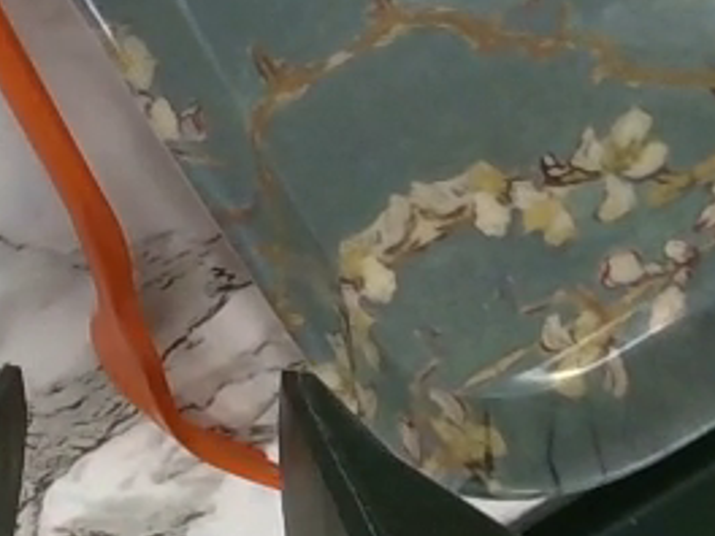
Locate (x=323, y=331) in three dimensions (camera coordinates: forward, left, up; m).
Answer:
(0.166, 0.006, -0.010)

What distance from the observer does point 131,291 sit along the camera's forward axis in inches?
6.53

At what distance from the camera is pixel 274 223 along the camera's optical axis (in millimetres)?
161

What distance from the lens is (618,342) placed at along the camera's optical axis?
0.673 feet

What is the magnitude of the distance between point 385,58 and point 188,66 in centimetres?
3.1

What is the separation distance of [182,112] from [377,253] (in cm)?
4.8

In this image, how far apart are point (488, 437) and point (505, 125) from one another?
2.25 inches

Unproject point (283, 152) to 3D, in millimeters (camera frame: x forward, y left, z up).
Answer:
(164, 12, 18)

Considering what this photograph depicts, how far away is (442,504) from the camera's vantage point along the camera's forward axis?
0.098 metres

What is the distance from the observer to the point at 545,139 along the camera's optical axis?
178mm

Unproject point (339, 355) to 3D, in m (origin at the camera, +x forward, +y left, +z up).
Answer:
(0.170, 0.003, -0.014)

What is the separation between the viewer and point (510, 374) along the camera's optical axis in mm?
201

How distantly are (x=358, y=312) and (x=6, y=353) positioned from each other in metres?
0.059

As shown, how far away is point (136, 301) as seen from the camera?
16.8 centimetres

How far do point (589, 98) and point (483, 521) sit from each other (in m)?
0.098

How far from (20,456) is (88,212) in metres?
0.039

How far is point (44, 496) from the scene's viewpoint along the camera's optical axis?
0.184 meters

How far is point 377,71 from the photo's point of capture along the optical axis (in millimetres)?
163
